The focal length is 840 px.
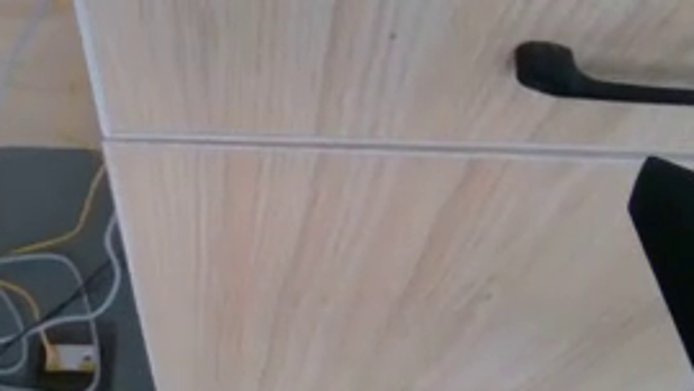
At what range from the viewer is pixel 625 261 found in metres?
0.492

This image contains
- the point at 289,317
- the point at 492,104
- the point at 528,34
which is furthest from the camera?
the point at 289,317

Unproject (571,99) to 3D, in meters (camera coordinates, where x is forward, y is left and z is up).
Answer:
(0.353, -0.087, 0.038)

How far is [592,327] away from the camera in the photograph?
1.915 ft

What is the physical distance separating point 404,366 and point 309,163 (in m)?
0.295

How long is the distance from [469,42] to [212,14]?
9.2 cm

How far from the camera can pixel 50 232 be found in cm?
107.3

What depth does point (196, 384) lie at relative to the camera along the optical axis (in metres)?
0.658

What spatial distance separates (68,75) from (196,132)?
28.13 inches

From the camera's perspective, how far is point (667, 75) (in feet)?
1.121

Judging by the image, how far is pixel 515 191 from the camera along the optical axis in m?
0.415

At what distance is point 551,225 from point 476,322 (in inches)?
5.41

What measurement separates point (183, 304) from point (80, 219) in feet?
2.035

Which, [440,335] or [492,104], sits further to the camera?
[440,335]

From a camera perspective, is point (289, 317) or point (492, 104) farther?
point (289, 317)

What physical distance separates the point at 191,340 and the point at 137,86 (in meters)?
0.283

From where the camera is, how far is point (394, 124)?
361mm

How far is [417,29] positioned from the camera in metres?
0.310

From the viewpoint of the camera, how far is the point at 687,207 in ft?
0.411

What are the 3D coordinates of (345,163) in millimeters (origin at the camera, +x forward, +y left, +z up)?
(386, 1, 14)

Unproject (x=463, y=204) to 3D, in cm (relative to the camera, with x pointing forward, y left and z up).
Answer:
(42.3, -5.5, -0.5)

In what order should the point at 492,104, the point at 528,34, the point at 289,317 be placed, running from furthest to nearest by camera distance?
the point at 289,317 → the point at 492,104 → the point at 528,34

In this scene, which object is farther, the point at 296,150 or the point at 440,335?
the point at 440,335
